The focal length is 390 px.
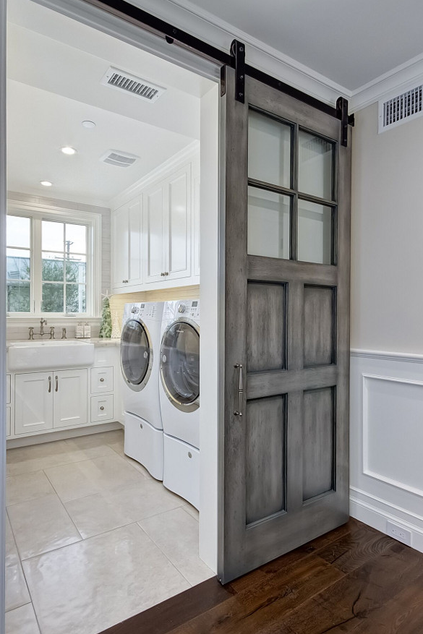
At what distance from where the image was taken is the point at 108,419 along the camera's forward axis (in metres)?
4.00

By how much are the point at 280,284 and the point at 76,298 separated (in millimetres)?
3015

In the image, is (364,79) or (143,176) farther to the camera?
(143,176)

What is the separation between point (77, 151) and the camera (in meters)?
3.07

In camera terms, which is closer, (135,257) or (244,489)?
(244,489)

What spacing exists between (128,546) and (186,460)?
603mm

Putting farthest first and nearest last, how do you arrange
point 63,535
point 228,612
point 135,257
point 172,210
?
point 135,257 → point 172,210 → point 63,535 → point 228,612

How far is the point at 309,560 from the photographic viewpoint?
1969 mm

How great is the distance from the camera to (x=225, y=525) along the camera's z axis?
5.85 ft

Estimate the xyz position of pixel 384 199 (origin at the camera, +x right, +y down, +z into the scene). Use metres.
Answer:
(0.97, -0.66, 2.22)

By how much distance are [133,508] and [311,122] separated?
2492mm

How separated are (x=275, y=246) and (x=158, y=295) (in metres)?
2.44

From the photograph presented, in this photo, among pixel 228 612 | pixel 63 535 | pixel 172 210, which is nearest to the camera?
pixel 228 612

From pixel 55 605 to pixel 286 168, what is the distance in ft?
7.43

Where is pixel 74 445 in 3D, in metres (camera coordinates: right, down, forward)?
(-1.27, 1.19, 3.62)

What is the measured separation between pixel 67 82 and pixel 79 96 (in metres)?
0.13

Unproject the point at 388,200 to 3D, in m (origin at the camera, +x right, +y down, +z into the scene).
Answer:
(0.99, -0.65, 2.20)

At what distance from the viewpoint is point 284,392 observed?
6.55ft

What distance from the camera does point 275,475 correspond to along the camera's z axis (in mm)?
1990

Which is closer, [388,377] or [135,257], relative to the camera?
[388,377]

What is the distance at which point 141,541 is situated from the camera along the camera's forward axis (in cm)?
211

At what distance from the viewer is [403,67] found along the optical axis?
2.06 meters

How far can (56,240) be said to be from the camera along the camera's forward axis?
423 cm
